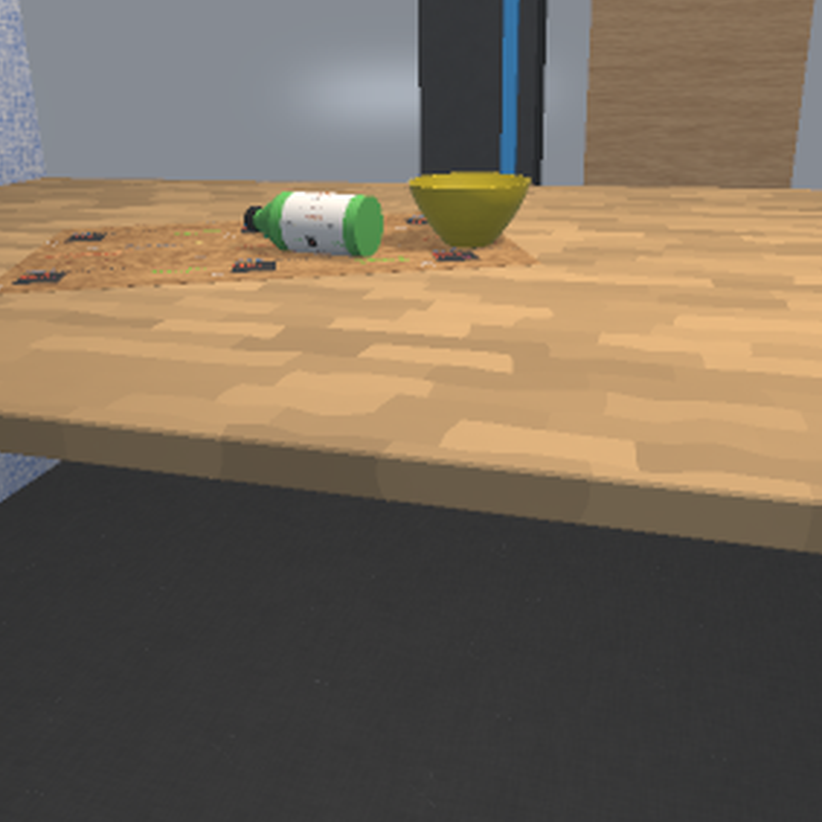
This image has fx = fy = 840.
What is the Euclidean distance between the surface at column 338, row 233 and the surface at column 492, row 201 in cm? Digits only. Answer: 17
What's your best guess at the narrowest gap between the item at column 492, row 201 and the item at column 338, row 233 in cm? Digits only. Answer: 4
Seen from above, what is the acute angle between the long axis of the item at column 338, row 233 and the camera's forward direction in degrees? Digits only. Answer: 65
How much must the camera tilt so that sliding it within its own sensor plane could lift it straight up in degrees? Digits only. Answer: 23
